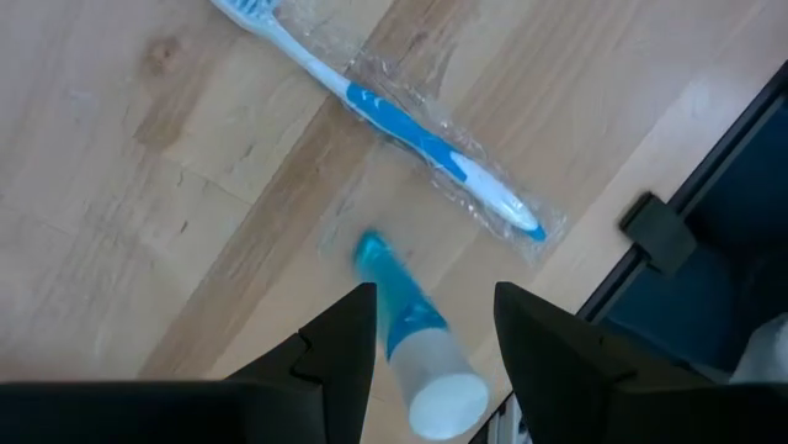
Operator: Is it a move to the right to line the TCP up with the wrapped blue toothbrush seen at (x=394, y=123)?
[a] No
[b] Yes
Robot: [a]
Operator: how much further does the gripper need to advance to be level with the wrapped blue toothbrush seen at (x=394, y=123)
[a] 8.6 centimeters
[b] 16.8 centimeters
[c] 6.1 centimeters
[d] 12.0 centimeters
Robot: [c]
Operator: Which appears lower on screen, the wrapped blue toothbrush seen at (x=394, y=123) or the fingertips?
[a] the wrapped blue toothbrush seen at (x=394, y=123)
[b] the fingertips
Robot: [b]
